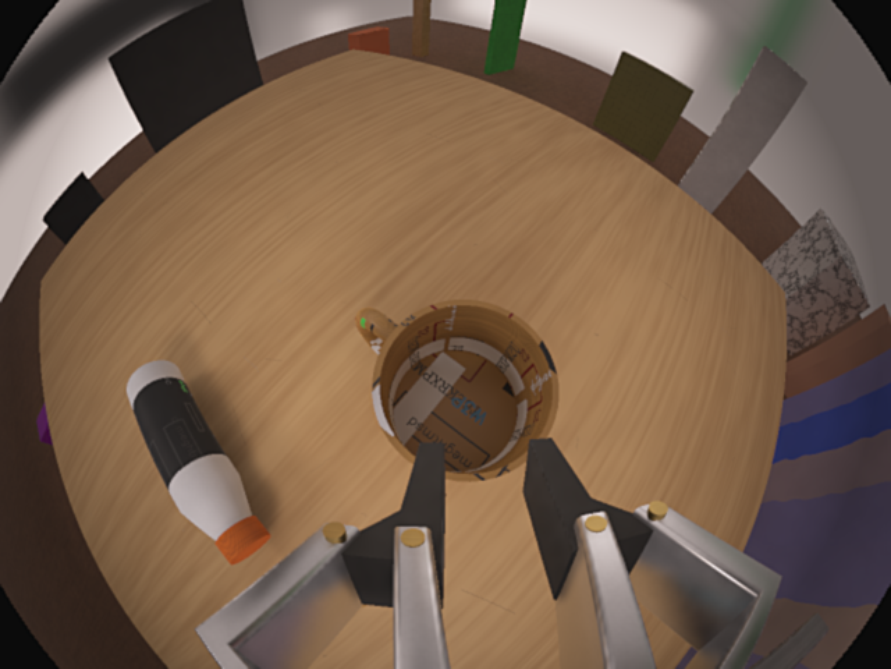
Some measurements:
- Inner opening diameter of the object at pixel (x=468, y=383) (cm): 6.9cm
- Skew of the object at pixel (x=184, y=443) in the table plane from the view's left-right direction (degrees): 43°
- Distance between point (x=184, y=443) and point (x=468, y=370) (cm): 16.6cm
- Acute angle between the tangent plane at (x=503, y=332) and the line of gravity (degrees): 0°
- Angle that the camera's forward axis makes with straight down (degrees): 24°
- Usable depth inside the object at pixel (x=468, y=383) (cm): 5.5cm
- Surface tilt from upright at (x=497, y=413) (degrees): 90°
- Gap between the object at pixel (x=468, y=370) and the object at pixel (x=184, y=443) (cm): 8.7cm
